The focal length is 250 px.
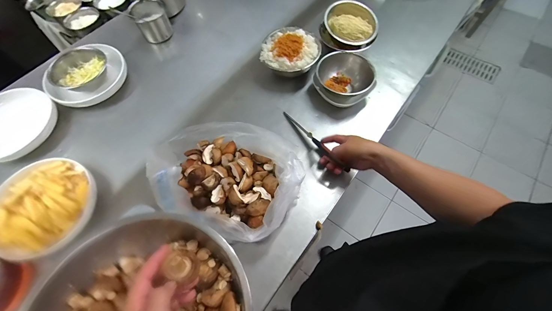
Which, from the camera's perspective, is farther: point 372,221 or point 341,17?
point 372,221

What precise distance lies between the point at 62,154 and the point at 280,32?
2.254 ft

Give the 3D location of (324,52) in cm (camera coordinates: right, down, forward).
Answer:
(14.4, -30.5, 73.9)

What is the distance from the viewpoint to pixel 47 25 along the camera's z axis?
40.08 inches

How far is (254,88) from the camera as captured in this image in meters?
0.739

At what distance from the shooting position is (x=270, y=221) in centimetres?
48.8

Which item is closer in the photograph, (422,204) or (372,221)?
(422,204)

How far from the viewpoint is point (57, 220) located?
560 millimetres

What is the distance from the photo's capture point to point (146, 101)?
0.773 meters

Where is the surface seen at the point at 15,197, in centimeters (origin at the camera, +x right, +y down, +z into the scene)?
(-59.8, 9.5, 57.6)

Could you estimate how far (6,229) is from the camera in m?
0.538

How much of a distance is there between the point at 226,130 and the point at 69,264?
0.372 meters

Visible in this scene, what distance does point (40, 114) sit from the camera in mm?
687

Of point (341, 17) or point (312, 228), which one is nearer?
point (312, 228)

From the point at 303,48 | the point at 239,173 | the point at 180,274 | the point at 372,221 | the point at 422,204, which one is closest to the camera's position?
the point at 180,274

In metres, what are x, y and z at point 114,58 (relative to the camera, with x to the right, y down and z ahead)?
(-0.493, -0.295, 0.766)

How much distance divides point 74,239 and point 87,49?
526 mm

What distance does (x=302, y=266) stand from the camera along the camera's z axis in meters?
1.342

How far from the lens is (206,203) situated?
0.540m

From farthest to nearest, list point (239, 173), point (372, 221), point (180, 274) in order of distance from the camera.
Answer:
point (372, 221), point (239, 173), point (180, 274)

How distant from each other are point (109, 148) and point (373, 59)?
2.704 ft

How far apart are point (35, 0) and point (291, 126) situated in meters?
1.176

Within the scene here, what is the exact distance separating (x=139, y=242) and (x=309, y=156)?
0.424 metres
